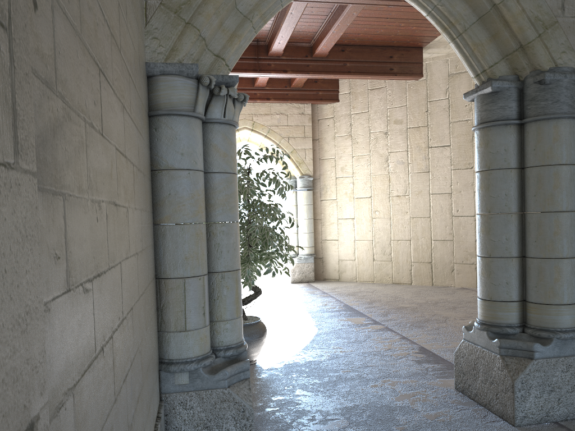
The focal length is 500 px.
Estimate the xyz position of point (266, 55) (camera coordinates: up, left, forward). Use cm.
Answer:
(234, 27, 637)

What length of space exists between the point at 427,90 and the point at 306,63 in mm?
1973

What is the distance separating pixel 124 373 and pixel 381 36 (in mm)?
6083

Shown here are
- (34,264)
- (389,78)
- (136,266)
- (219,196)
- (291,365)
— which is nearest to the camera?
(34,264)

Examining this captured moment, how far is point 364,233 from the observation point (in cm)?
796

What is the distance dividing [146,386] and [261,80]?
6.51m

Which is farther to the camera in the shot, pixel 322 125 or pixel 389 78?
pixel 322 125

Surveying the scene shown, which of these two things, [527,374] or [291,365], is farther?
[291,365]

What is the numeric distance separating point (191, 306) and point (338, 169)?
6.31 metres

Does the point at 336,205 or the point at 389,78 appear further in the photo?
the point at 336,205

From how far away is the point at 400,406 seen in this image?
2.76 m

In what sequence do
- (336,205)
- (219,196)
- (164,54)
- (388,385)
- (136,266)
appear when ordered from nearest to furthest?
(136,266) → (164,54) → (219,196) → (388,385) → (336,205)

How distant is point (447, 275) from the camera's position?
7251mm

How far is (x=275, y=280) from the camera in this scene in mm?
8584

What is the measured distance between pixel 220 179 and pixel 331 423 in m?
1.36

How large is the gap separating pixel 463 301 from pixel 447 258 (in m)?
1.35

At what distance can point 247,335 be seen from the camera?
353 cm

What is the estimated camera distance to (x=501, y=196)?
2.60 m

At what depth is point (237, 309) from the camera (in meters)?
2.39

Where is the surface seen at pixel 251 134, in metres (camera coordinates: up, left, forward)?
(1.68, 0.59, 8.06)

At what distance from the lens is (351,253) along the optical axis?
8.11 m

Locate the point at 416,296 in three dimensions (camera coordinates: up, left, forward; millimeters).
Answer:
(-754, -1676, 6471)

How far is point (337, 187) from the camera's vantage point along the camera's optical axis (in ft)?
26.9
